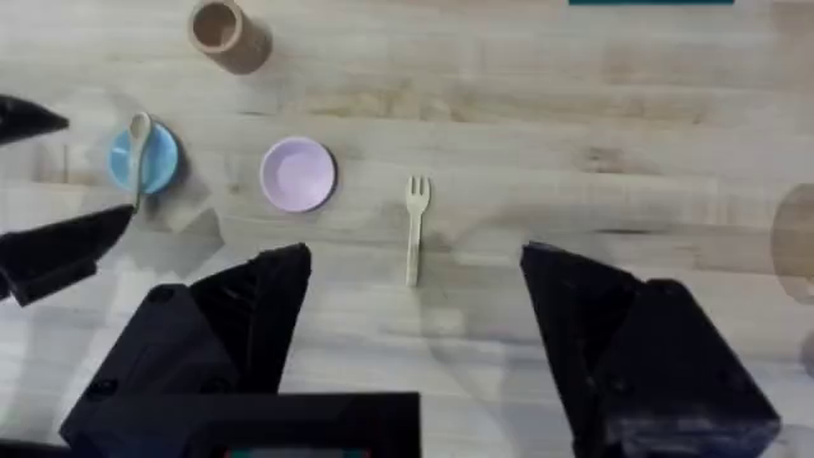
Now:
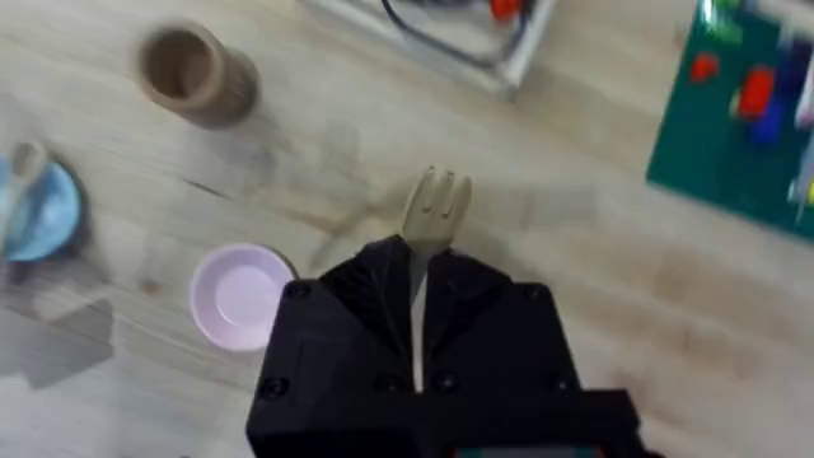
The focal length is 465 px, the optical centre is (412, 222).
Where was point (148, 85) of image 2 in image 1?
[196, 41]
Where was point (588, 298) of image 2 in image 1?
[549, 102]
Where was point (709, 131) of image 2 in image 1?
out of view
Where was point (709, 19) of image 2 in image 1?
out of view
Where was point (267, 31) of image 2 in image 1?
out of view
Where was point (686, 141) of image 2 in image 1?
out of view
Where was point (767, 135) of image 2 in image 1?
out of view
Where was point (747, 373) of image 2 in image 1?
[704, 120]
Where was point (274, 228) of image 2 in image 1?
[305, 124]
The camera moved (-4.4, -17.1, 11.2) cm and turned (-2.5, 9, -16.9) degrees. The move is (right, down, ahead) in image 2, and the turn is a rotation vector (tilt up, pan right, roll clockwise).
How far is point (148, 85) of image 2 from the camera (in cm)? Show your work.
In image 1: (196, 41)
Lens distortion: small
With the camera's turn undone = (196, 41) rotated by (2.5, -9, 16.9) degrees = (169, -71)
Disparity in y = -71 - 85 = -156 px
Pixels from centre = -71 - 222 = -293 px
Depth = (focal length * move down - pixels from centre * move ahead) / disparity = (465 * (-17.1) - (-293) * 11.2) / (-156) = (-7951.5 - (-3281.6)) / (-156) = -4669.9 / (-156) = 29.9 cm
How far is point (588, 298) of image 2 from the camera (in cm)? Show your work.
In image 1: (549, 102)
Lens distortion: small
With the camera's turn undone = (549, 102) rotated by (2.5, -9, 16.9) degrees = (505, 119)
Disparity in y = 119 - 298 = -179 px
Pixels from centre = 119 - 222 = -103 px
Depth = (focal length * move down - pixels from centre * move ahead) / disparity = (465 * (-17.1) - (-103) * 11.2) / (-179) = (-7951.5 - (-1153.6)) / (-179) = -6797.9 / (-179) = 38.0 cm
